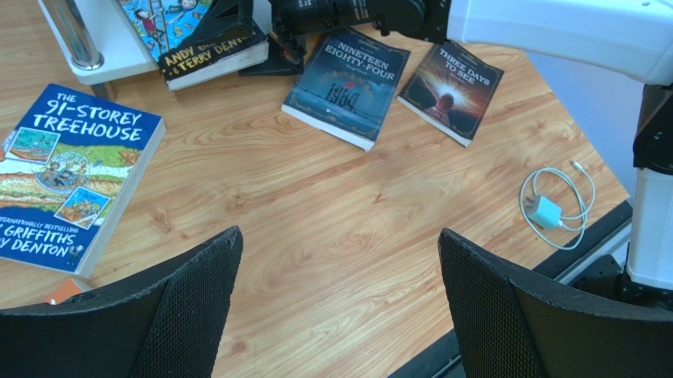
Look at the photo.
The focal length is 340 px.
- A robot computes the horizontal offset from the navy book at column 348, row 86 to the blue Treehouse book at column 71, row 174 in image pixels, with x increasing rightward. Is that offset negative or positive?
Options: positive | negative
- negative
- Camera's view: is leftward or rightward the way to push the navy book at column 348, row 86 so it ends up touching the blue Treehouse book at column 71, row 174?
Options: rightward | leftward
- leftward
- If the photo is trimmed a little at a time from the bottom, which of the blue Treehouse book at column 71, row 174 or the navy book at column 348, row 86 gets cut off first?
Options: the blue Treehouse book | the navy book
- the blue Treehouse book
